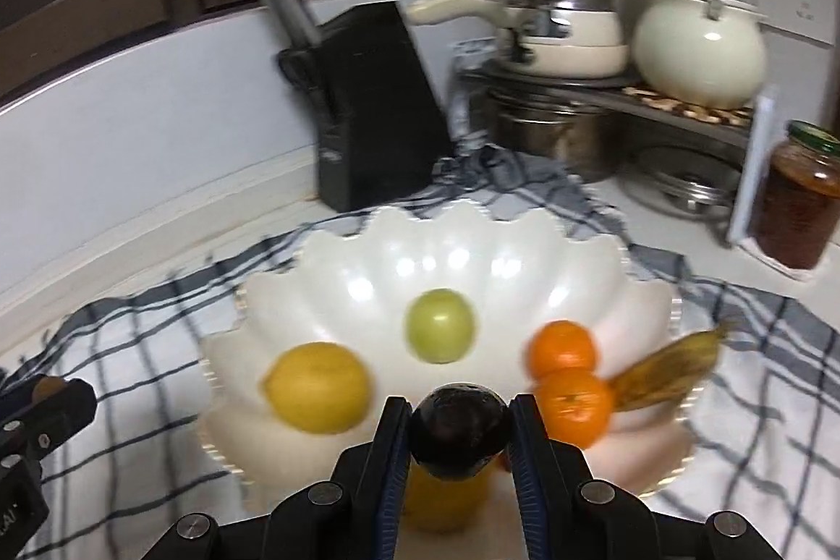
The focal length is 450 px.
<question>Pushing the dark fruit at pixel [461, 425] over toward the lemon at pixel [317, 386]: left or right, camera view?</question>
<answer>left</answer>
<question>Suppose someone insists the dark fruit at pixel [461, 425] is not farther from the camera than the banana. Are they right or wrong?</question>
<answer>right</answer>
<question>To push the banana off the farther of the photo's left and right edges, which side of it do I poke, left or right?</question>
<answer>right</answer>
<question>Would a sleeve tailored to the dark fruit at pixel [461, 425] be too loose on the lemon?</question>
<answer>no</answer>
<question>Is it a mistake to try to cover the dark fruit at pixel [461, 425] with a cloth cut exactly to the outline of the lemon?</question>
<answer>no</answer>
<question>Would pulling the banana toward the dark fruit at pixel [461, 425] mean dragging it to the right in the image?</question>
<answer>no</answer>
